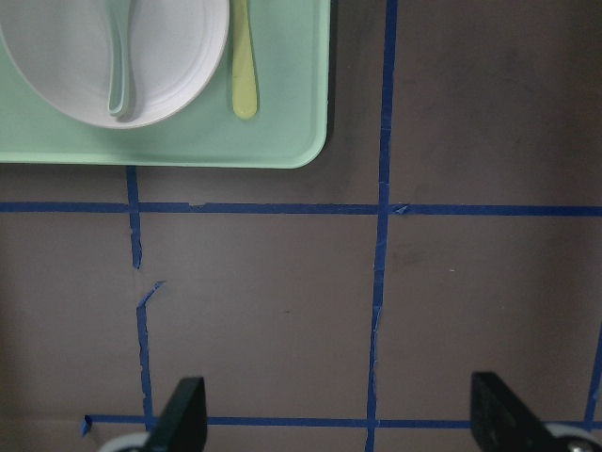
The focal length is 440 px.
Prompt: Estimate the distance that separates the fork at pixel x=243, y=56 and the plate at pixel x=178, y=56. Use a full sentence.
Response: The distance of the fork at pixel x=243, y=56 from the plate at pixel x=178, y=56 is about 5.8 cm.

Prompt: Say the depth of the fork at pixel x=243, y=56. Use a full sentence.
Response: The range from the camera to the fork at pixel x=243, y=56 is 39.1 cm.

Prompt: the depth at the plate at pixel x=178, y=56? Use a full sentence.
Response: The distance between the camera and the plate at pixel x=178, y=56 comes out to 39.0 cm.

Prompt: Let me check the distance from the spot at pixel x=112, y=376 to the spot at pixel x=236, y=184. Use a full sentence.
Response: Going straight from the spot at pixel x=112, y=376 to the spot at pixel x=236, y=184 covers 25.2 cm.

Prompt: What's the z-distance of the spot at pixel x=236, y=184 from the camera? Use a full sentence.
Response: The estimated depth of the spot at pixel x=236, y=184 from the camera is 42.2 cm.

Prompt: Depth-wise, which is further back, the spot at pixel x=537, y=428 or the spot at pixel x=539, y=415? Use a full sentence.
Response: Comparing the spot at pixel x=537, y=428 with the spot at pixel x=539, y=415, the object at greater depth is the spot at pixel x=539, y=415.

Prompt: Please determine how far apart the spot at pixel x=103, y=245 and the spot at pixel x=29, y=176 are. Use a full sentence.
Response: The direct distance between the spot at pixel x=103, y=245 and the spot at pixel x=29, y=176 works out to 9.5 cm.

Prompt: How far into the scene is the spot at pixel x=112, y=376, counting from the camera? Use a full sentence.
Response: The distance between the camera and the spot at pixel x=112, y=376 comes out to 47.1 cm.

